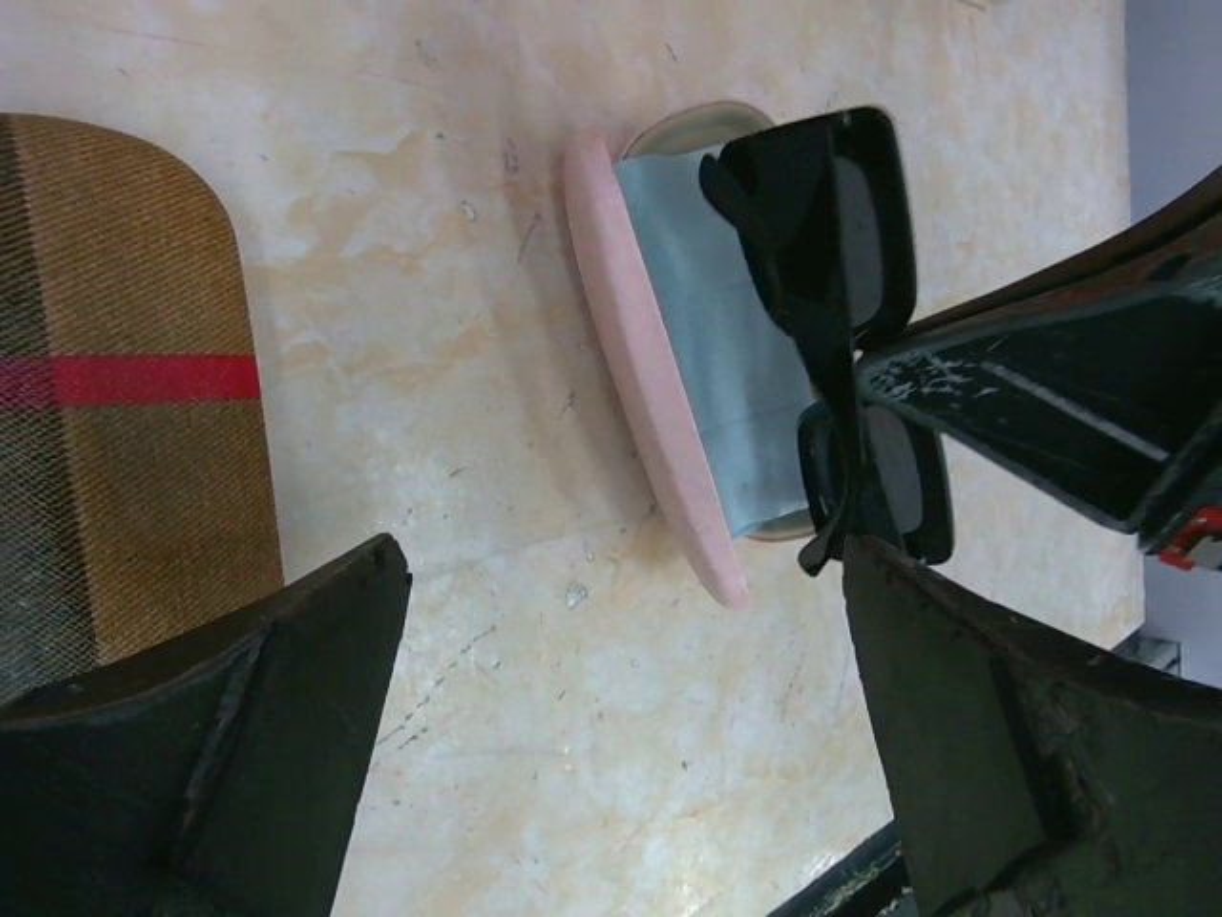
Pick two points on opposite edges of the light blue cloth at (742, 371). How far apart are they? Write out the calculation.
Real size ≈ 13.5 cm
Endpoints: (674, 156), (787, 513)
Size in pixels = √((787 − 674)² + (513 − 156)²) = 374 px
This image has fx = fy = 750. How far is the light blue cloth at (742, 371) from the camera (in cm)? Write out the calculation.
Distance = focal length × real size ÷ size in pixels = 750 × 13.5 ÷ 374 = 27.1 cm
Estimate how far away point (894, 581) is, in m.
0.120
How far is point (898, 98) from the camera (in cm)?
38.5
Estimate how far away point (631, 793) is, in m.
0.273
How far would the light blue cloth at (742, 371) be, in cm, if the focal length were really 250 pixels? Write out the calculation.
Distance = focal length × real size ÷ size in pixels = 250 × 13.5 ÷ 374 = 9.0 cm
